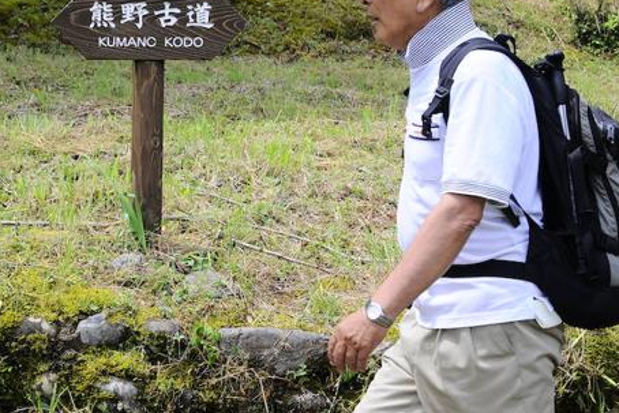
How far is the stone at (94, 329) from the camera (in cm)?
295.1
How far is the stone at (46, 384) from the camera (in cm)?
290.8
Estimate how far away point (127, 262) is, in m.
3.434
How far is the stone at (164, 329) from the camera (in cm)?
294.5
